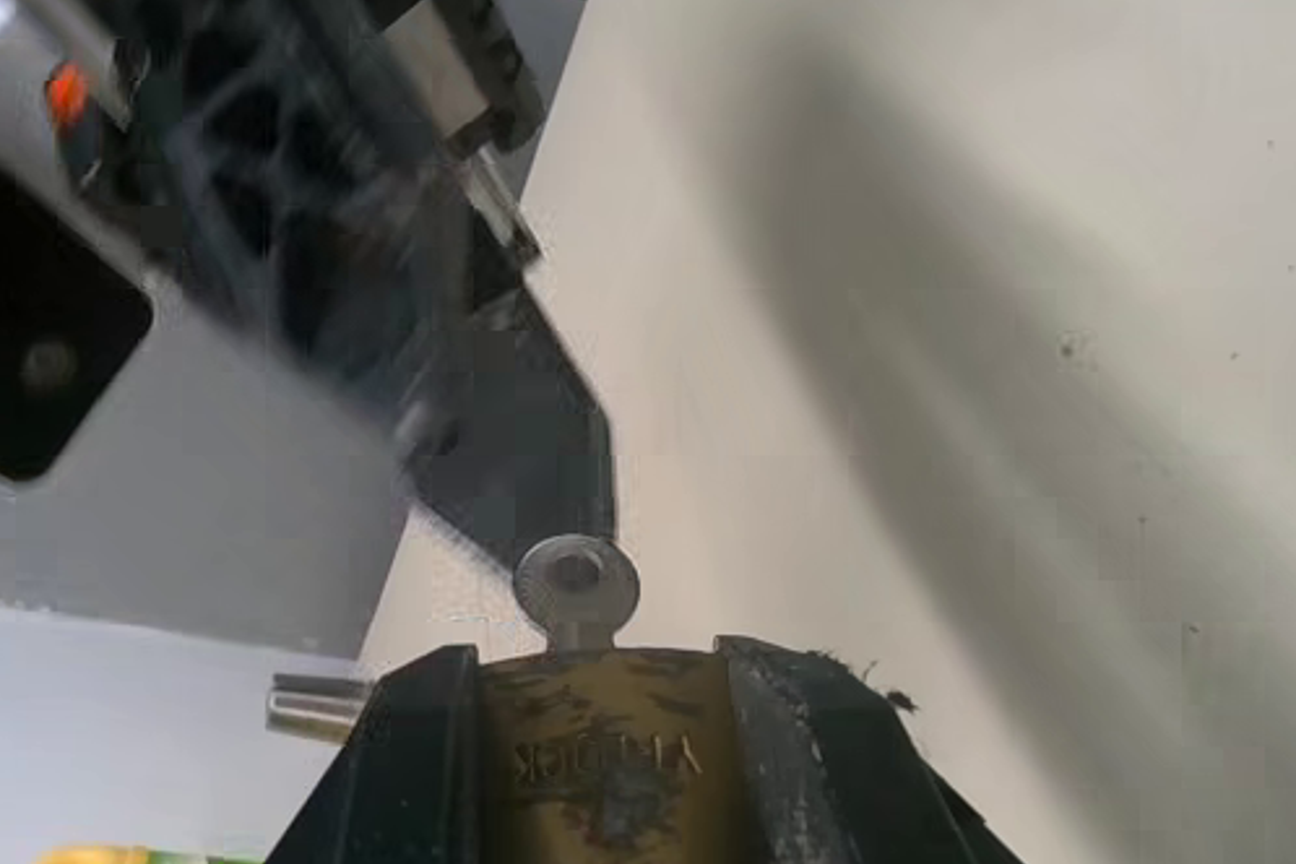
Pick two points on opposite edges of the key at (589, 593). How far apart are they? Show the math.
Real size: about 1.3 cm
Endpoints: (513, 593), (638, 593)
Size in pixels = 638 - 513 = 125 px
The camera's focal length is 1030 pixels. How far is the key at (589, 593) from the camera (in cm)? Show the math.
Depth = focal length * real size / size in pixels = 1030 * 1.3 / 125 = 10.7 cm
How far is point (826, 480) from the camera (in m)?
0.24
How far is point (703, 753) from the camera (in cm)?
8.6
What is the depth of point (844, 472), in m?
0.23
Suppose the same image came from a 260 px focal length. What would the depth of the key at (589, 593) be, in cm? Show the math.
Depth = focal length * real size / size in pixels = 260 * 1.3 / 125 = 2.7 cm
